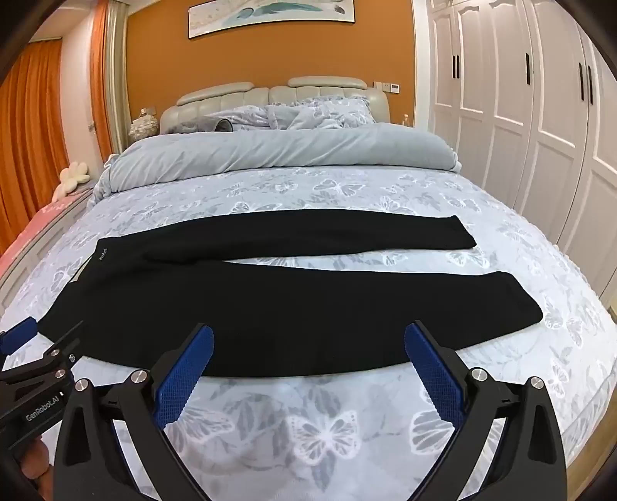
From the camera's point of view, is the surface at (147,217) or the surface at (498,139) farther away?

the surface at (498,139)

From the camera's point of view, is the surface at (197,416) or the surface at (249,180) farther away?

the surface at (249,180)

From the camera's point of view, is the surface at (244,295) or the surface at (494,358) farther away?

the surface at (244,295)

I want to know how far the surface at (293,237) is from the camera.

approx. 0.411 m

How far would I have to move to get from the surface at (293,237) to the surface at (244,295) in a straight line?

approx. 0.137 m

